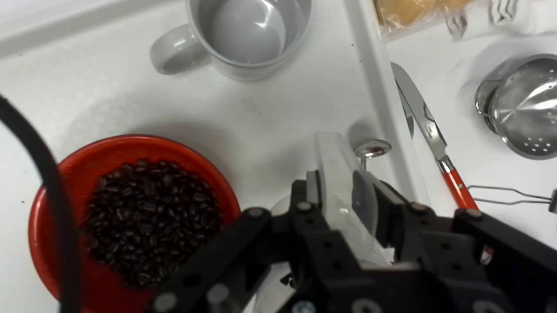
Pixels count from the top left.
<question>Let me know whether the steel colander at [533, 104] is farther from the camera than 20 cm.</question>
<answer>yes</answer>
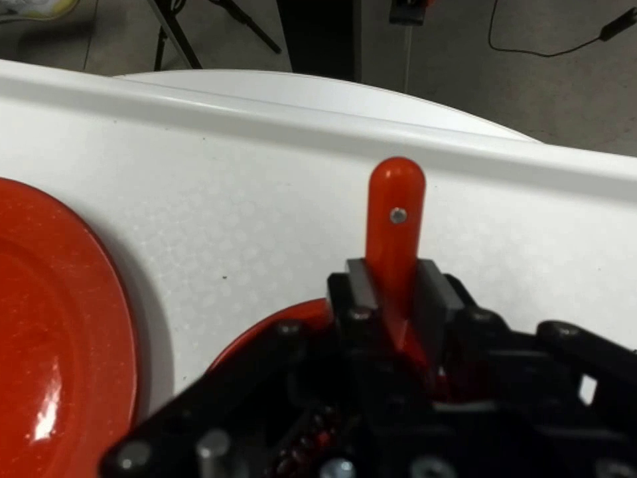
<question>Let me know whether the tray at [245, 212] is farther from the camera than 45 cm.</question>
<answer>no</answer>
